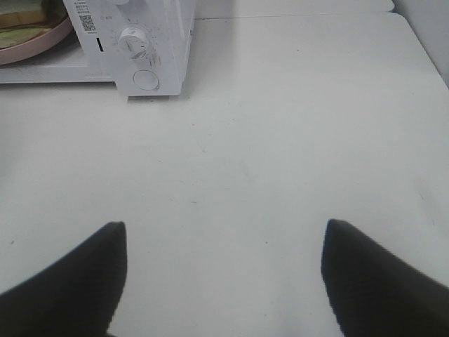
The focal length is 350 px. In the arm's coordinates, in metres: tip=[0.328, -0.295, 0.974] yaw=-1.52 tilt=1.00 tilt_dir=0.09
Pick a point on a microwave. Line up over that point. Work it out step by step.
Microwave: pixel (161, 42)
Where the gripper would land: below the picture
Gap right in the picture ≈ -0.083 m
Gap up in the picture ≈ 0.339 m
Picture right, in the arm's axes = (cos(yaw), sin(yaw)) = (cos(-1.52), sin(-1.52)) = (0.051, -0.999)
Picture up, in the arm's axes = (-sin(yaw), cos(yaw)) = (0.999, 0.051)
Move = gap right × picture right + gap up × picture up = -0.083 × (0.051, -0.999) + 0.339 × (0.999, 0.051) = (0.334, 0.100) m
Target = tip + move = (0.328, -0.295) + (0.334, 0.100) = (0.662, -0.195) m
Distance to move = √(0.334² + 0.100²) = 0.349 m
Lined up before moving (within 0.02 m)? 0.349 ≥ 0.02, so no
